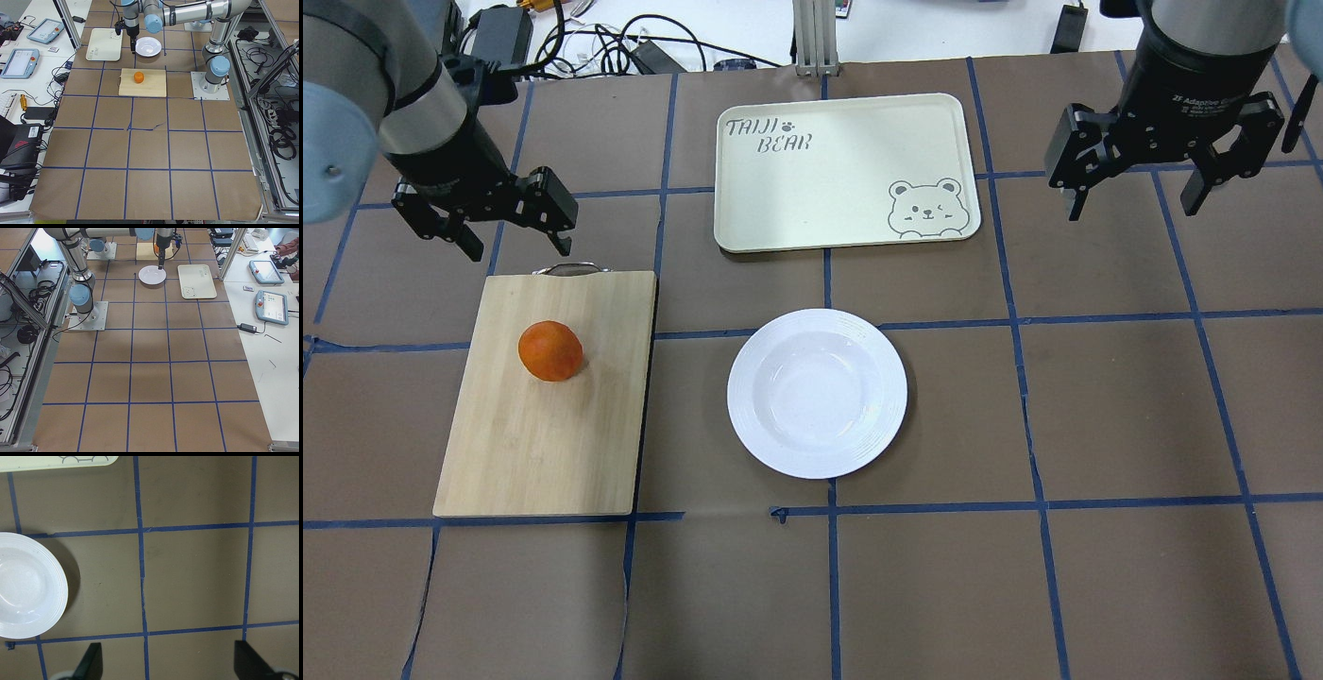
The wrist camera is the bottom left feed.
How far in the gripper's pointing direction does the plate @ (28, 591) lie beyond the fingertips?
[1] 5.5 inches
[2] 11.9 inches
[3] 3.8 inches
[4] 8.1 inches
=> [2] 11.9 inches
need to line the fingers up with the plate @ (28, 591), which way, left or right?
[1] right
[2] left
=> [2] left
